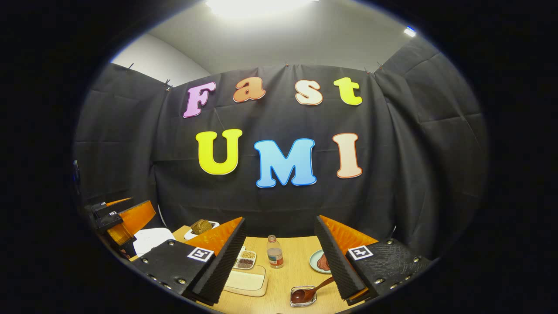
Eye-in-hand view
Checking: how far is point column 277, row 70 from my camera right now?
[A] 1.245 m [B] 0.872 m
[B] 0.872 m
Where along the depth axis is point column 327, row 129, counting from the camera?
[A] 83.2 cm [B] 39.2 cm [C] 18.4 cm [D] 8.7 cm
[A] 83.2 cm
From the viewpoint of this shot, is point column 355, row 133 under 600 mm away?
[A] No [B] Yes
[A] No
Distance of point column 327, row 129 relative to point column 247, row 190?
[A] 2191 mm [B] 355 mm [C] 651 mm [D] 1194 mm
[C] 651 mm
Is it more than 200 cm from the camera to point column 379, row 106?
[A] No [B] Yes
[A] No
